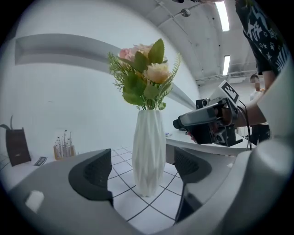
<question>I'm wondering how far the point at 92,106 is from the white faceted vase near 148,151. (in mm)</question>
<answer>It comes to 488 millimetres.</answer>
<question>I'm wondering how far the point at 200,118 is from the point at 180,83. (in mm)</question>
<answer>It comes to 1275 millimetres.</answer>
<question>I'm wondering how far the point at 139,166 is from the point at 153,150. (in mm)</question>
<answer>It comes to 43 millimetres.</answer>
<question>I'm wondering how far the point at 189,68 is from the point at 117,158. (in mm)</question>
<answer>It comes to 3570 millimetres.</answer>
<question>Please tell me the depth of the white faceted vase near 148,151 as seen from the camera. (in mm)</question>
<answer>Roughly 113 millimetres from the viewpoint.</answer>
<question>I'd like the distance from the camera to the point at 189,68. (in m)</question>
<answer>It's 2.282 metres away.</answer>
